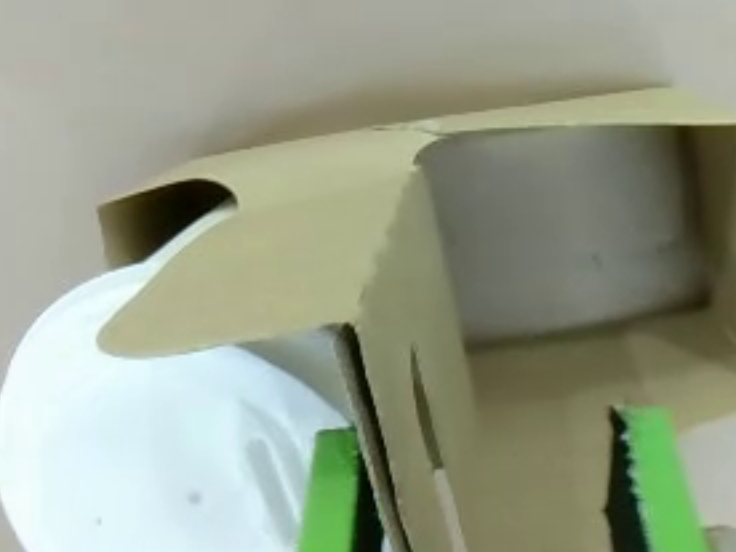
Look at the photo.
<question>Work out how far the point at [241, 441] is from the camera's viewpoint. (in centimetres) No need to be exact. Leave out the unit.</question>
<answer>21</answer>
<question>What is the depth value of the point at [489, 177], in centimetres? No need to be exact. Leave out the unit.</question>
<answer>34</answer>
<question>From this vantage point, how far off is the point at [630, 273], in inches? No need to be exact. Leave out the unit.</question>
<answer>14</answer>
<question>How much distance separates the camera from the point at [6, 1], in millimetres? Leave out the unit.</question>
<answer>343</answer>
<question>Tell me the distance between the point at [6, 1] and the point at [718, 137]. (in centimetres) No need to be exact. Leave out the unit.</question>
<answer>26</answer>
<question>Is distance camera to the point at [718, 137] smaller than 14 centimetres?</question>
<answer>no</answer>
